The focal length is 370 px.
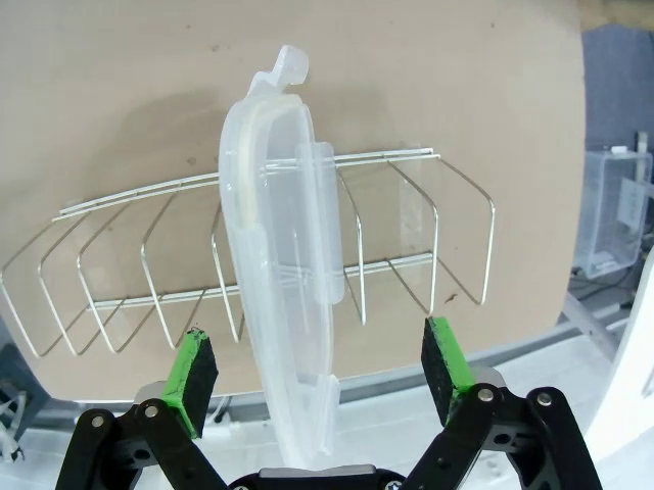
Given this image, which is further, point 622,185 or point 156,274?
point 622,185

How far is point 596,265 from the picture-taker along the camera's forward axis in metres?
1.339

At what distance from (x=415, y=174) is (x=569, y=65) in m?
0.179

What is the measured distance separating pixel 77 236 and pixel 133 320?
89 mm

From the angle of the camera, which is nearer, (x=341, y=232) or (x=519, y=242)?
(x=341, y=232)

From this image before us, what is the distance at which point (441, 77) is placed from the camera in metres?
0.244

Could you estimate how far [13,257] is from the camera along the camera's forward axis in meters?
0.256

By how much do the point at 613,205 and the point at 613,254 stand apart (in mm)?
248

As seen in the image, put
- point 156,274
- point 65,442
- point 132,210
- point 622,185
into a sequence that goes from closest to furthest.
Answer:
point 132,210 < point 156,274 < point 622,185 < point 65,442

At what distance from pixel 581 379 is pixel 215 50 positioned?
1.819 meters

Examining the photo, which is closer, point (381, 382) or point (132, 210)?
point (132, 210)

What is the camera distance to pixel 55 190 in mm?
241

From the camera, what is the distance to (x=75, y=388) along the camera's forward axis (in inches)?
12.79

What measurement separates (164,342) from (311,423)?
0.211 m

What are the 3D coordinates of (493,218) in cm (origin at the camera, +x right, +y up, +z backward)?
(13.9, 2.9, -29.1)

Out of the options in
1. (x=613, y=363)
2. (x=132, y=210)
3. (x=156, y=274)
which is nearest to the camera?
(x=132, y=210)

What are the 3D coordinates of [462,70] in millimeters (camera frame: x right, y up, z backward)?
(101, 136, -243)

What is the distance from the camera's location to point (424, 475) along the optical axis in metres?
0.068

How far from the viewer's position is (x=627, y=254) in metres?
1.380

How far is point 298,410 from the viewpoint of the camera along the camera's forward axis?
5.43 inches

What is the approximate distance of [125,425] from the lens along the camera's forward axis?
8.8 centimetres

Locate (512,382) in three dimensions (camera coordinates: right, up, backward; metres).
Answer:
(0.823, -0.572, -1.447)

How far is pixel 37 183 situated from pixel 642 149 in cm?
196.3
